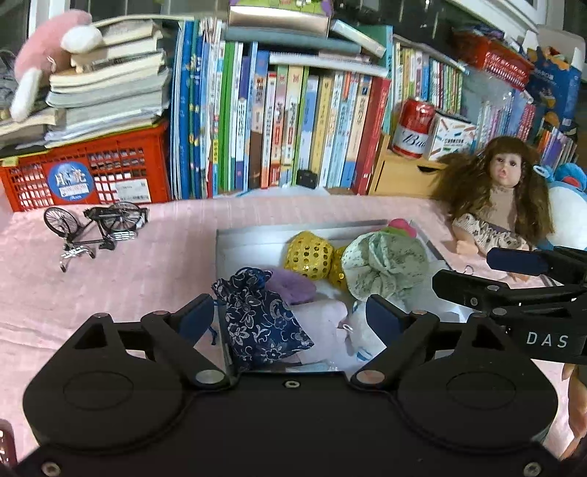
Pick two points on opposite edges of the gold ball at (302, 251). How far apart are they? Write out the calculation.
True size ~ 6.0 cm
Edge pixels: (286, 245), (331, 264)
Size in the image = sqrt((331 - 286)**2 + (264 - 245)**2) = 49 px
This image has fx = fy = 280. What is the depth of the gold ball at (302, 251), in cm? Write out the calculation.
Depth = focal length * true size / size in the image = 280 * 6.0 / 49 = 34.3 cm
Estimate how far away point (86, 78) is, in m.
0.257
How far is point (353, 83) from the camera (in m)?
0.421
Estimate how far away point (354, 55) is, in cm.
38.1
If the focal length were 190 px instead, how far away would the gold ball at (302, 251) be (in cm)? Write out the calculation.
Depth = focal length * true size / size in the image = 190 * 6.0 / 49 = 23.3 cm
